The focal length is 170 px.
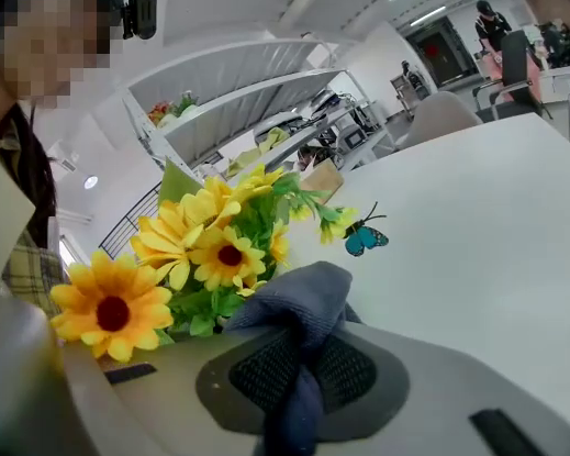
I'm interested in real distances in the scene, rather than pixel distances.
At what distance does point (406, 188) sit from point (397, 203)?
1.58 inches

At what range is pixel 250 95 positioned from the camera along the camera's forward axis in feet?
3.126

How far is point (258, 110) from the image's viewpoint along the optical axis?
4.236ft

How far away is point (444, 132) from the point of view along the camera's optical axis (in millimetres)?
557

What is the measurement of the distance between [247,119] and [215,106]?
61.8 cm

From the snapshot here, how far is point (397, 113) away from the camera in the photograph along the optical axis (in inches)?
146.38

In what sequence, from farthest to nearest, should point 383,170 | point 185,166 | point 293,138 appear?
1. point 293,138
2. point 185,166
3. point 383,170

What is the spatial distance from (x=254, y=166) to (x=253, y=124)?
94.0 centimetres

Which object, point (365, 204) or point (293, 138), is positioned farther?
point (293, 138)

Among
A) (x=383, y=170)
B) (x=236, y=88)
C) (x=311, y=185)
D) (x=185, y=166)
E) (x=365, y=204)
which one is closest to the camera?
(x=365, y=204)

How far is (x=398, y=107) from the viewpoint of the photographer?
357.4cm

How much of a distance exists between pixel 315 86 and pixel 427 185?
1962mm

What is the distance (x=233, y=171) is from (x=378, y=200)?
99.4 cm

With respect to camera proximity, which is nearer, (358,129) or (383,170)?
(383,170)

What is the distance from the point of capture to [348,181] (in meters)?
0.428

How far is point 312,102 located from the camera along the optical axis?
4.703 ft

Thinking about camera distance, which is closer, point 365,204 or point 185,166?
point 365,204

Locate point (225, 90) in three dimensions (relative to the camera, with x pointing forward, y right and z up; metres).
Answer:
(1.312, -0.594, 1.297)

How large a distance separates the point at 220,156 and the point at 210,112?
23.492 feet

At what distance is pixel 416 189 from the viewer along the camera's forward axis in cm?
19.6

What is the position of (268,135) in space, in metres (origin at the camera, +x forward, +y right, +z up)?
(0.984, -0.113, 0.581)

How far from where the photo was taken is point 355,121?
1.997m

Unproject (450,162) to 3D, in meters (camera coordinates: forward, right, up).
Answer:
(0.175, 0.253, 0.109)
